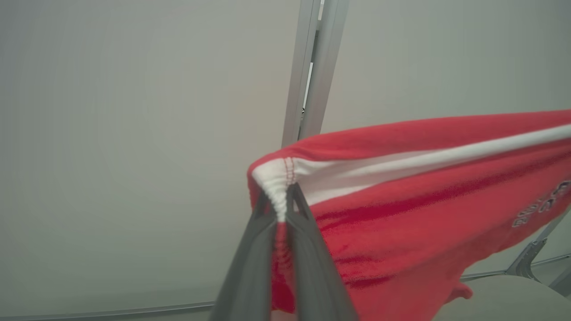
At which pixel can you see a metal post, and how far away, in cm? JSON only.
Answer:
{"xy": [316, 73], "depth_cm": 37.4}

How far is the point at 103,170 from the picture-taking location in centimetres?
35.1

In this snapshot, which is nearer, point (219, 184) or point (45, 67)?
point (45, 67)

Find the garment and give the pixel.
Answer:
(424, 214)

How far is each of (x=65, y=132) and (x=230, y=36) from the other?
285 millimetres

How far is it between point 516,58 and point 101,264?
38.89 inches

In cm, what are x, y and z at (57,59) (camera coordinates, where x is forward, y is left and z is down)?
(26.9, 30.2, -14.7)

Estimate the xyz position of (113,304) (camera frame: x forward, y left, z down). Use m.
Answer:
(0.500, 0.412, 0.317)

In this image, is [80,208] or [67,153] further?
[80,208]

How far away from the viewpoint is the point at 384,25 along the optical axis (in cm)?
35.8

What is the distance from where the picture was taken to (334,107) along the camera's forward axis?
411mm

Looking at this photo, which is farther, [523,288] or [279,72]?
[523,288]

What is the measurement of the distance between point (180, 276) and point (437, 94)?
700 mm

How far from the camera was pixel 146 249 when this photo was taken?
448 millimetres

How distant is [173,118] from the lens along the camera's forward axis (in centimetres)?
34.2

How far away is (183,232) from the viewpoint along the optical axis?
45.0cm

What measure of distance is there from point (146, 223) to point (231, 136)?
243 millimetres

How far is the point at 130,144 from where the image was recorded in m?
0.344

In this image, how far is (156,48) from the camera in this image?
0.293m
